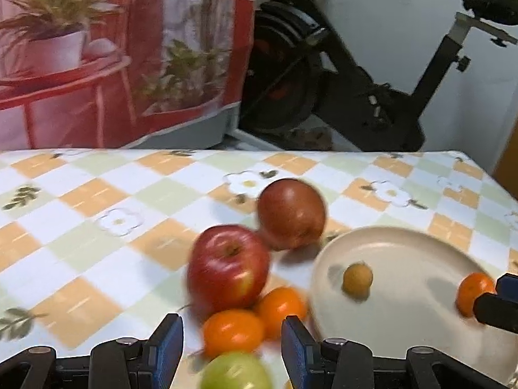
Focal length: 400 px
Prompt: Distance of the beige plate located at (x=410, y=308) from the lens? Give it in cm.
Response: 31.5 cm from the camera.

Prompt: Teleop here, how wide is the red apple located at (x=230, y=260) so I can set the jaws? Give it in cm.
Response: Maybe 6.1 cm.

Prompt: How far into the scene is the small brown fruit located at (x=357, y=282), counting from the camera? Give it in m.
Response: Its depth is about 0.311 m.

